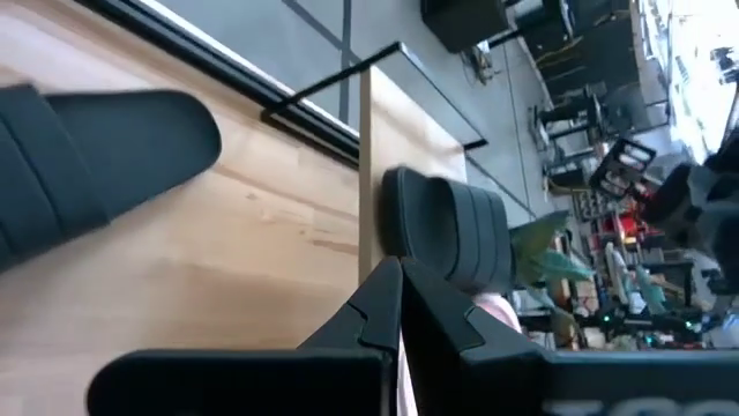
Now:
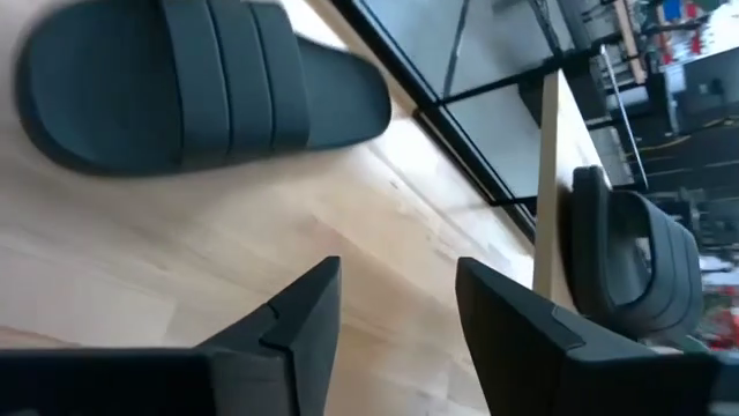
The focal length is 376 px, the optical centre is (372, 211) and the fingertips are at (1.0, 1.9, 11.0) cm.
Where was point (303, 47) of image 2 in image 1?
[79, 106]
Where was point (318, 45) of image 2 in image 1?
[104, 95]
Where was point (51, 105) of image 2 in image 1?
out of view
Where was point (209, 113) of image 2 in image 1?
out of view
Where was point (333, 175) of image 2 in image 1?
[179, 210]
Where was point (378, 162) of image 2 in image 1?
[228, 181]
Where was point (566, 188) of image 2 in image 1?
[380, 186]
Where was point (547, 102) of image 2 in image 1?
[363, 100]
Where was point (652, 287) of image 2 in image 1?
[460, 256]
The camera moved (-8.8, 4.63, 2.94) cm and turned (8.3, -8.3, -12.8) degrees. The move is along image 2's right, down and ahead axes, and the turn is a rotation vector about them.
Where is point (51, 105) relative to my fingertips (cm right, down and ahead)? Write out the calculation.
Match in image 1: out of view, so can't triangulate
Depth ≈ 15.6 cm
Right of the camera ≈ -13.5 cm
Down from the camera ≈ -4.5 cm
Offset = (right, down, depth) − fingertips = (-13.5, -4.5, 15.6) − (1.0, 1.9, 11.0) = (-14.5, -6.4, 4.6) cm
If I closed now, would that point be between the fingertips? no
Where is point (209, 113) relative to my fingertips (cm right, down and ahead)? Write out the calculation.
Match in image 1: out of view, so can't triangulate
Depth ≈ 17.9 cm
Right of the camera = (x − centre x) × depth / focal length = (209 − 372) × 17.9 / 376 = -7.8 cm
Down from the camera = (y − centre y) × depth / focal length = (113 − 211) × 17.9 / 376 = -4.7 cm
Offset = (right, down, depth) − fingertips = (-7.8, -4.7, 17.9) − (1.0, 1.9, 11.0) = (-8.8, -6.6, 6.9) cm
If I closed now, would that point be between the fingertips? no
